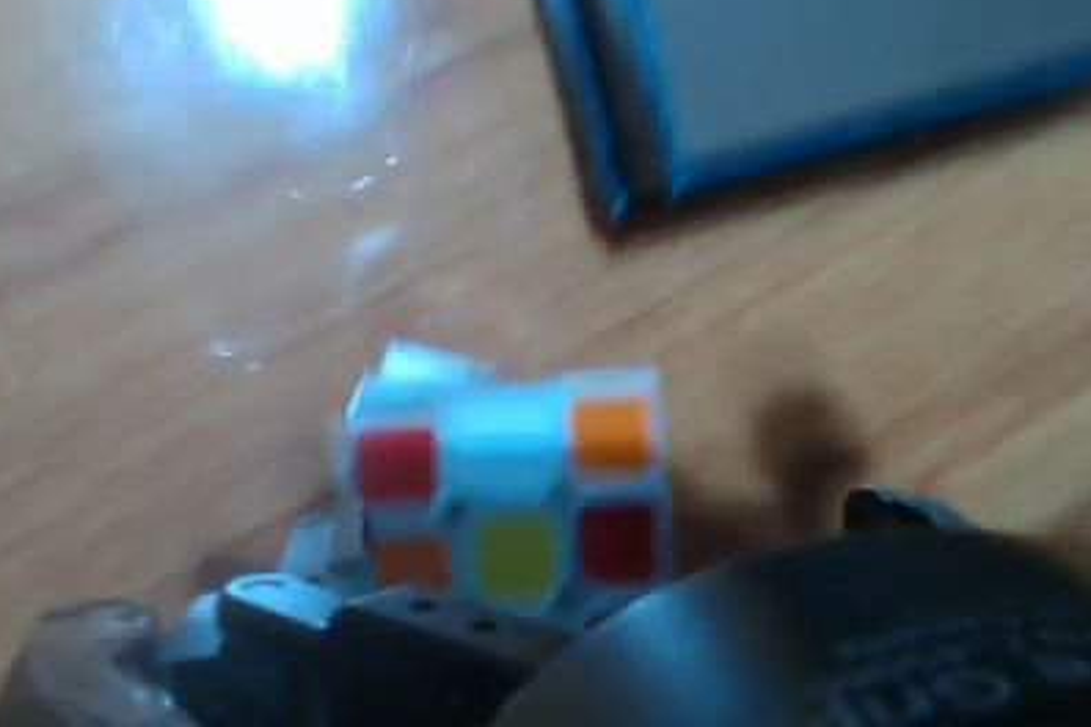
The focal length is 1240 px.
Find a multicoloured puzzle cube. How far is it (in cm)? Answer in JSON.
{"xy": [508, 469], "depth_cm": 21.7}
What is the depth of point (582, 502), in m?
0.219
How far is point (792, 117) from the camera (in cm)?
32.1
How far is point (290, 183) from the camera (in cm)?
31.7
